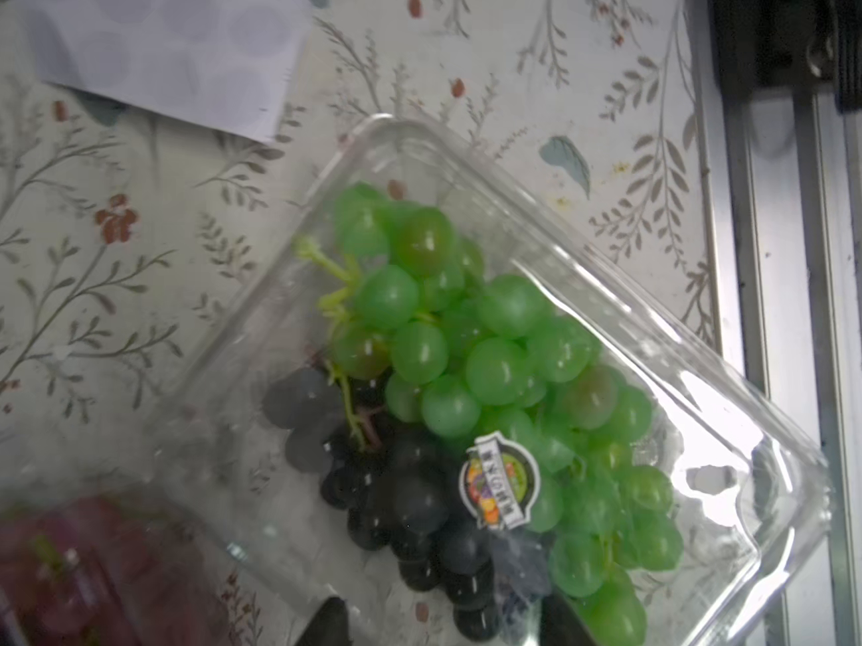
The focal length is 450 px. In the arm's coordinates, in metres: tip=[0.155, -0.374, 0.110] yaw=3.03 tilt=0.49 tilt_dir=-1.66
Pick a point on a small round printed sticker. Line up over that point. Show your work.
Small round printed sticker: pixel (498, 479)
Where the gripper would land: (442, 536)
Offset right in the picture ≈ 0.016 m
Offset up in the picture ≈ 0.022 m
Picture right, in the arm's axes = (cos(yaw), sin(yaw)) = (cos(3.03), sin(3.03)) = (-0.994, 0.111)
Picture up, in the arm's axes = (-sin(yaw), cos(yaw)) = (-0.111, -0.994)
Move = offset right * picture right + offset up * picture up = 0.016 * (-0.994, 0.111) + 0.022 * (-0.111, -0.994) = (-0.018, -0.020) m
Goal = tip + move = (0.155, -0.374) + (-0.018, -0.020) = (0.137, -0.394) m
Distance to move = sqrt((-0.018)^2 + (-0.020)^2) = 0.027 m
Lined up already (within 0.02 m)? 0.027 >= 0.02, so no
